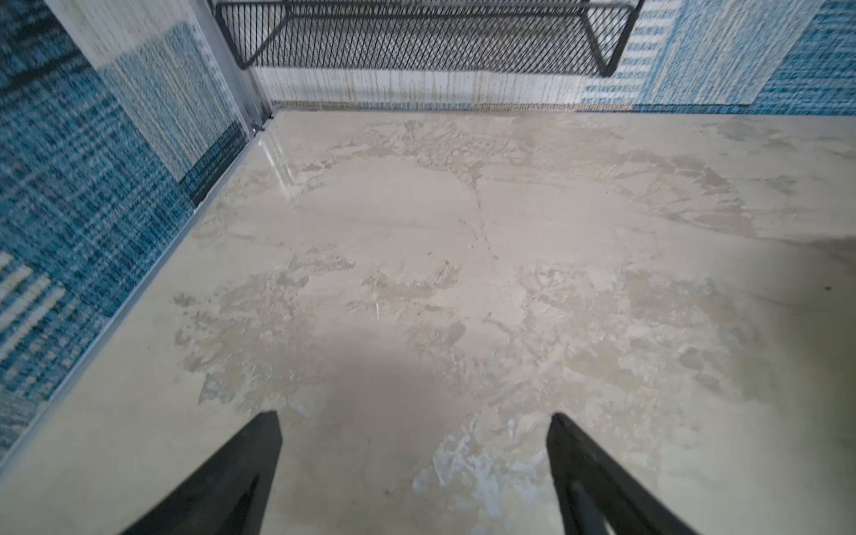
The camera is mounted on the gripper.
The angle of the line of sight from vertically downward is 37°.
